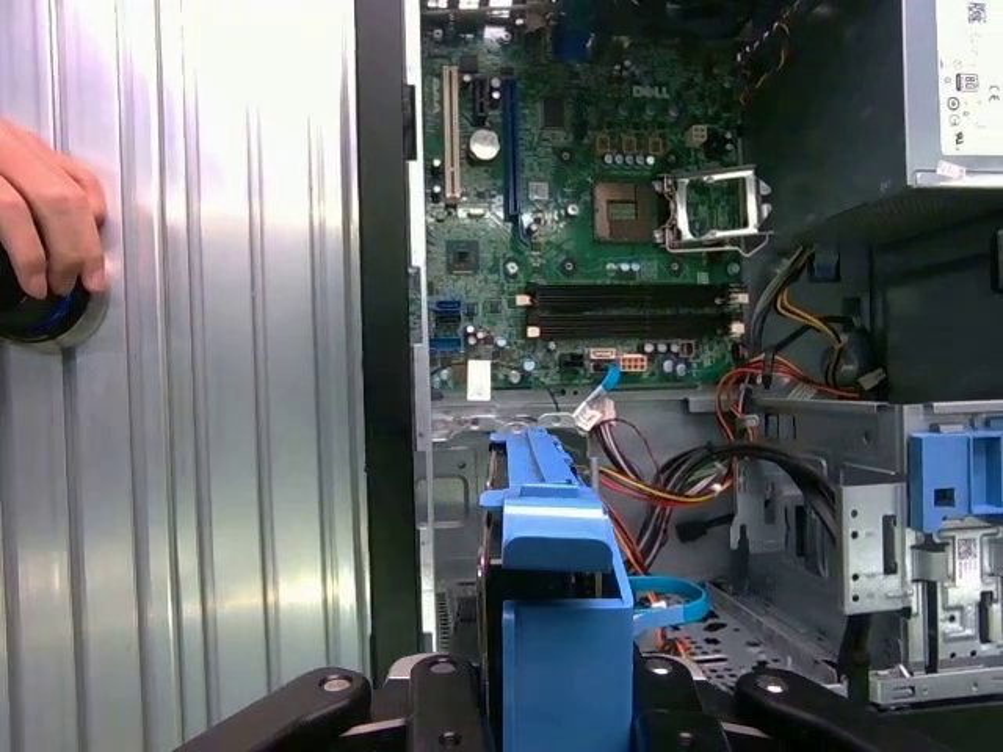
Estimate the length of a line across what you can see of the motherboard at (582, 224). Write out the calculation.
Real size ≈ 22.6 cm
Edges: (579, 50), (586, 384)
Apparent size = √((586 - 579)² + (384 - 50)²) = 334 px
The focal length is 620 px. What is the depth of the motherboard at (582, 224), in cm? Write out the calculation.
Distance from the camera = focal length × real size / apparent size = 620 × 22.6 / 334 = 42.0 cm
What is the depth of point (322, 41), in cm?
41.6
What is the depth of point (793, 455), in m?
0.358
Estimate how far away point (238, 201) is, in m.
0.409
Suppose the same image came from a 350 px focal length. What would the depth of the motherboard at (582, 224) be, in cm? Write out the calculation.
Distance from the camera = focal length × real size / apparent size = 350 × 22.6 / 334 = 23.7 cm
